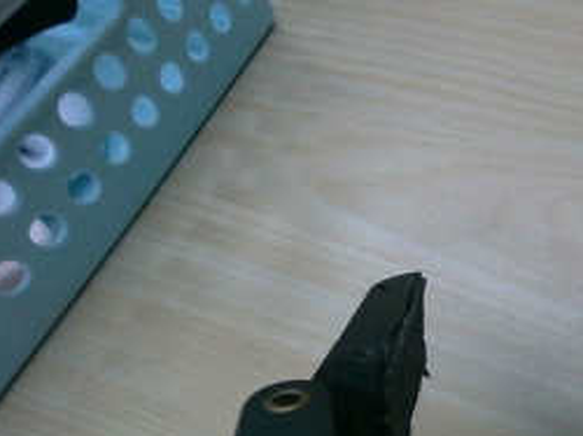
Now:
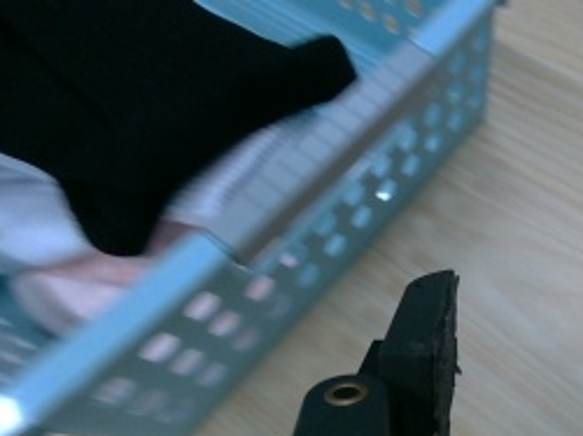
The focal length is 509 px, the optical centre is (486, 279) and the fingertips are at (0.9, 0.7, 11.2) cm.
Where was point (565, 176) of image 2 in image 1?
[381, 59]
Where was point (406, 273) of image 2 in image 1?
[213, 212]
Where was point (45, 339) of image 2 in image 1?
out of view
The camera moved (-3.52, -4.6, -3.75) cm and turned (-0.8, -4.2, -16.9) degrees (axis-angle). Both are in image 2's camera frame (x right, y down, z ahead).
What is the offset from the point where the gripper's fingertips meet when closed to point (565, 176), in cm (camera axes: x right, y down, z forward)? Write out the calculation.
In image 1: (381, 59)
Lens distortion: small
With the camera's turn undone = (381, 59) rotated by (0.8, 4.2, 16.9) degrees = (487, 37)
Disparity in y = 37 - 176 = -139 px
Pixels from centre = 37 - 279 = -242 px
Depth = (focal length × move down - pixels from centre × move ahead) / disparity = (509 × (-4.6) - (-242) × (-3.75)) / (-139) = (-2341.4 - 907.5) / (-139) = -3248.9 / (-139) = 23.4 cm
Right of the camera = (x - centre x) × depth / focal length = (565 - 486) × 23.4 / 509 = 3.6 cm
Down from the camera = (y - centre y) × depth / focal length = (176 - 279) × 23.4 / 509 = -4.7 cm
From the fingertips = (right, down, depth) - fingertips = (3.6, -4.7, 23.4) - (0.9, 0.7, 11.2) = (2.7, -5.4, 12.2) cm
Would the fingertips close on that exact spot? no
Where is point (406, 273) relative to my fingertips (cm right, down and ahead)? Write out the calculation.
In image 1: (213, 212)
Lens distortion: small
With the camera's turn undone = (213, 212) rotated by (0.8, 4.2, 16.9) degrees = (289, 138)
Disparity in y = 138 - 273 = -135 px
Pixels from centre = 138 - 279 = -141 px
Depth = (focal length × move down - pixels from centre × move ahead) / disparity = (509 × (-4.6) - (-141) × (-3.75)) / (-135) = (-2341.4 - 528.75) / (-135) = -2870.15 / (-135) = 21.3 cm
Right of the camera = (x - centre x) × depth / focal length = (406 - 486) × 21.3 / 509 = -3.3 cm
Down from the camera = (y - centre y) × depth / focal length = (273 - 279) × 21.3 / 509 = -0.3 cm
From the fingertips = (right, down, depth) - fingertips = (-3.3, -0.3, 21.3) - (0.9, 0.7, 11.2) = (-4.2, -1.0, 10.1) cm
Would the fingertips close on that exact spot? no
